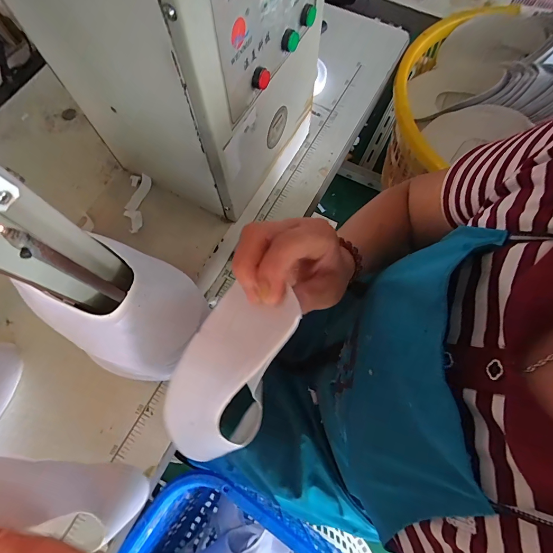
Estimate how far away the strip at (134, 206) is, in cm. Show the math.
Endpoints: (142, 174), (131, 233)
Actual span ≈ 7.6 cm
Span in the image = sqrt((142 - 131)^2 + (233 - 174)^2) = 60 px
Focal length ≈ 320 px
Distance = focal length * actual span / span in the image = 320 * 7.6 / 60 = 40.5 cm
